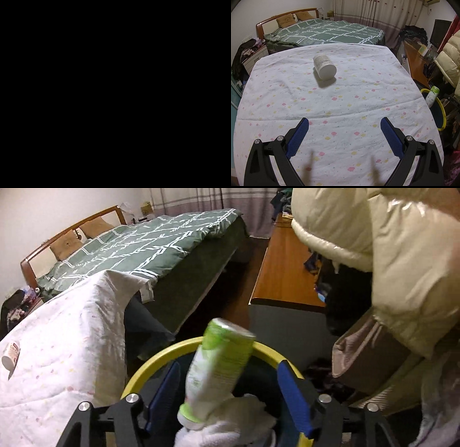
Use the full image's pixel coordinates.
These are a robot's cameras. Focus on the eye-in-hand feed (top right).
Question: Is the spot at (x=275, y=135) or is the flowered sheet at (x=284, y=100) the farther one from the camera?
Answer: The flowered sheet at (x=284, y=100), by depth.

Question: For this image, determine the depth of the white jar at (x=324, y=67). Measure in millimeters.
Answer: The camera is 206 millimeters from the white jar at (x=324, y=67).

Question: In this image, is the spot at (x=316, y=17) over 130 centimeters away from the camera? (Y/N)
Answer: Y

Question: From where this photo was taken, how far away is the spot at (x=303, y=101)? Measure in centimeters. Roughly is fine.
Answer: I'd say 19 centimeters.

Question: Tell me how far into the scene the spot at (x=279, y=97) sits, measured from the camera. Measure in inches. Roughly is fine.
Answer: Depth: 7 inches.

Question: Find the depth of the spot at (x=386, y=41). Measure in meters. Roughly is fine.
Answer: The depth is 2.37 meters.

